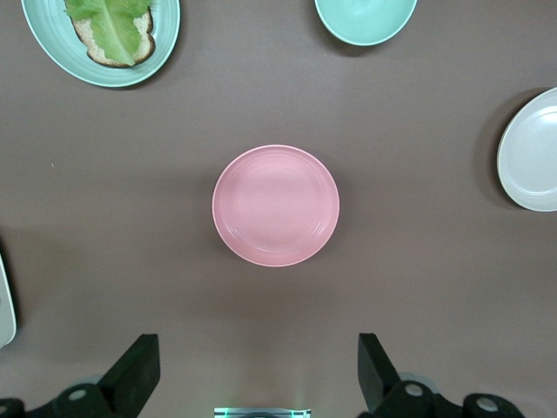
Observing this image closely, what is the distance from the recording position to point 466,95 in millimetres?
512

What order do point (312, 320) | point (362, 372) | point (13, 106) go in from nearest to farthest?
1. point (362, 372)
2. point (13, 106)
3. point (312, 320)

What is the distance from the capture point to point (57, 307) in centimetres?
59.0

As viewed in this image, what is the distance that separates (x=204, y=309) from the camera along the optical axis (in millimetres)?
603

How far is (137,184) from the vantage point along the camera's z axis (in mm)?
531

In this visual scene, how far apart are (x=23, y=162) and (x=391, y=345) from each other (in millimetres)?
702

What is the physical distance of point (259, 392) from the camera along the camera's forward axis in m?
0.663

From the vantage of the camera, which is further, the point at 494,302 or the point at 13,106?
the point at 494,302

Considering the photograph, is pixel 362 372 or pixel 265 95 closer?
pixel 362 372

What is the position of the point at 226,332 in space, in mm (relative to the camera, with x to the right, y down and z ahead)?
(-100, 220, 619)

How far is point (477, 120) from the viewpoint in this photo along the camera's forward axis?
1.718 feet

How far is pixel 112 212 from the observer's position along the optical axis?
0.544 metres

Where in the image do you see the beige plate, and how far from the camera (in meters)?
(531,150), 0.532 meters

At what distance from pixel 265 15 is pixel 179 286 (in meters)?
0.450

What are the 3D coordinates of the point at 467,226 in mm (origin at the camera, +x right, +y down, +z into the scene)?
(321, 24, 576)

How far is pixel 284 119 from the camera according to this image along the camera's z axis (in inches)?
20.18

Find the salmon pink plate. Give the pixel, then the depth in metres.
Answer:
(276, 205), 0.551 metres

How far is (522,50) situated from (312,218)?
0.399m

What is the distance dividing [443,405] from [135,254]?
0.551m
